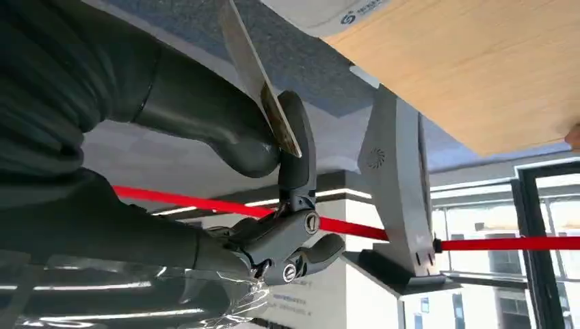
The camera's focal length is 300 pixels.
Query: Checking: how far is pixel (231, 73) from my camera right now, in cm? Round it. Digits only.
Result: 162
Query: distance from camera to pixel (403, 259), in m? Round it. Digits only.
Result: 1.09
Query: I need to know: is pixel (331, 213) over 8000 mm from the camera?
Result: Nope.
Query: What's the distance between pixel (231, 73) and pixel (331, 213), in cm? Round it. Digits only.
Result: 215
